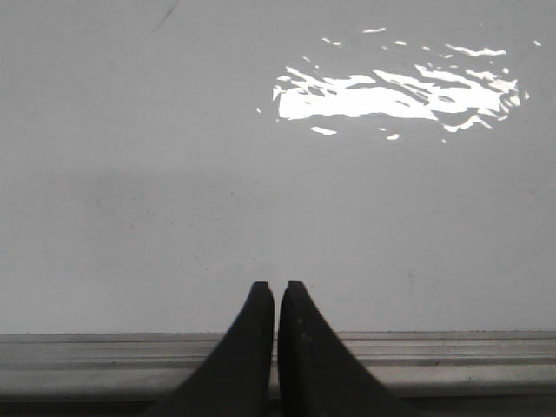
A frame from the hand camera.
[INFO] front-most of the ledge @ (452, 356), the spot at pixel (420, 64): The ledge @ (452, 356).
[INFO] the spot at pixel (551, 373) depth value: 5.8 inches.
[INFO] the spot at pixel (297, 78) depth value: 6.9 inches.
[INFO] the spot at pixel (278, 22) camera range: 6.9 inches.
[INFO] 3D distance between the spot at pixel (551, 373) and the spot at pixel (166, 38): 7.4 inches.
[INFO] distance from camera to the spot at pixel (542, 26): 7.2 inches.
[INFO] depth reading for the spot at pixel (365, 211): 6.6 inches.
